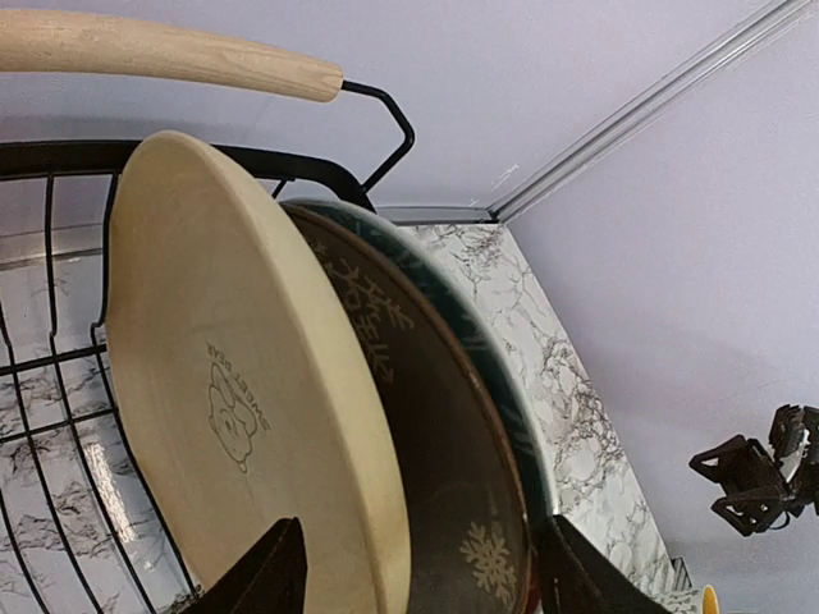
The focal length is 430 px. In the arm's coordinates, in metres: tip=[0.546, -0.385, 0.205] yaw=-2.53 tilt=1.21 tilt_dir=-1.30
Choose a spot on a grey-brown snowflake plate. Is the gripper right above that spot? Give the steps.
Grey-brown snowflake plate: pixel (456, 461)
Going straight down, the gripper lands at: (211, 559)
Error right in the picture: about 0.000 m
Error up in the picture: about 0.018 m
Picture right, in the arm's axes = (cos(yaw), sin(yaw)) = (cos(-2.53), sin(-2.53)) = (-0.819, -0.574)
Picture up, in the arm's axes = (-sin(yaw), cos(yaw)) = (0.574, -0.819)
Move = error right * picture right + error up * picture up = 0.000 * (-0.819, -0.574) + 0.018 * (0.574, -0.819) = (0.010, -0.015) m
New position = tip + move = (0.546, -0.385) + (0.010, -0.015) = (0.556, -0.400) m
Distance to move = sqrt(0.010^2 + (-0.015)^2) = 0.018 m
Lined up (within 0.02 m)? 0.018 < 0.02, so yes
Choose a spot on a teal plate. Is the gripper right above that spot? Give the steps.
Teal plate: pixel (374, 229)
Going straight down, the gripper lands at: (211, 559)
Error right in the picture: about -0.028 m (measured parallel to the ground, though from here the point appears right of the landing spot)
Error up in the picture: about 0.075 m
Picture right, in the arm's axes = (cos(yaw), sin(yaw)) = (cos(-2.53), sin(-2.53)) = (-0.819, -0.574)
Picture up, in the arm's axes = (-sin(yaw), cos(yaw)) = (0.574, -0.819)
Move = error right * picture right + error up * picture up = -0.028 * (-0.819, -0.574) + 0.075 * (0.574, -0.819) = (0.066, -0.045) m
New position = tip + move = (0.546, -0.385) + (0.066, -0.045) = (0.612, -0.430) m
Distance to move = sqrt(0.066^2 + (-0.045)^2) = 0.080 m
Lined up (within 0.02 m)? 0.080 >= 0.02, so no
